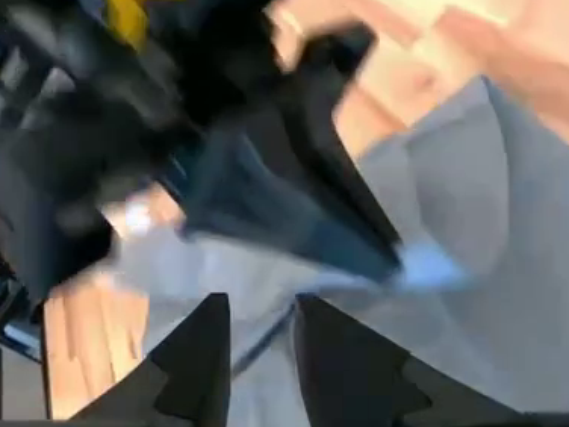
Could you check which is nearer to the camera, the spot at pixel (26,168) or the spot at pixel (401,81)? the spot at pixel (26,168)
Find the depth of the spot at pixel (530,365). about 28.1 centimetres
I want to know how far the spot at pixel (262,350) is from the camera. about 40.3 centimetres
What is the depth value of the spot at pixel (510,182)? about 32.6 centimetres
